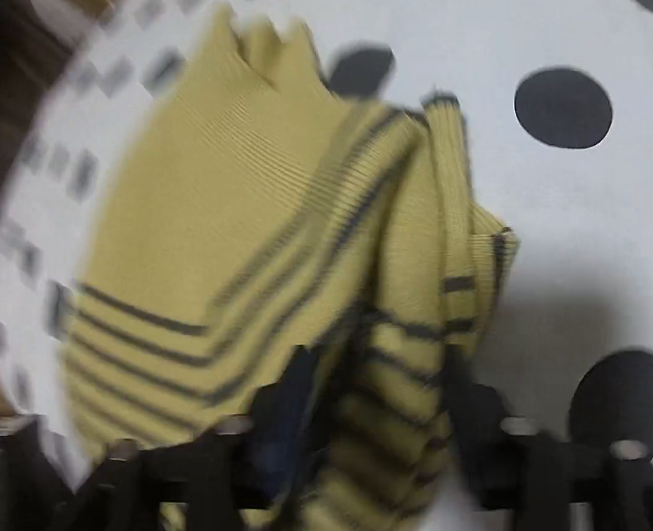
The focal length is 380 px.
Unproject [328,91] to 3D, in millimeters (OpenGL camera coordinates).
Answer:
(-1, 120, -242)

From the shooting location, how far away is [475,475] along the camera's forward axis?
0.222ft

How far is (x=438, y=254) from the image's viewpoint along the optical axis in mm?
156

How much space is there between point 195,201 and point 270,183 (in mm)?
51

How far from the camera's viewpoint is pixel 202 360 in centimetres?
17.9

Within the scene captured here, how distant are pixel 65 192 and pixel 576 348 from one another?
0.586m

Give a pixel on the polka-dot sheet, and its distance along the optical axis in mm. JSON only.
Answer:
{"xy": [623, 38], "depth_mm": 165}

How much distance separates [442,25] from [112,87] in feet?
1.602

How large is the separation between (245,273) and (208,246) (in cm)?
3.3

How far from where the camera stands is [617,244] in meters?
0.148

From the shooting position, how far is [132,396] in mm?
198

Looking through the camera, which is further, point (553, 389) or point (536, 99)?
point (536, 99)

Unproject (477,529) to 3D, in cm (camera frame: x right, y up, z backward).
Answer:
(6.9, -13.1, -14.1)

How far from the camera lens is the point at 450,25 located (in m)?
0.229

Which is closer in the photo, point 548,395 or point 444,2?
point 548,395

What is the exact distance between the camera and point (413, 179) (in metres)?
0.162

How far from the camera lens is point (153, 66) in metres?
0.419

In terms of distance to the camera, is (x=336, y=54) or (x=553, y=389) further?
(x=336, y=54)
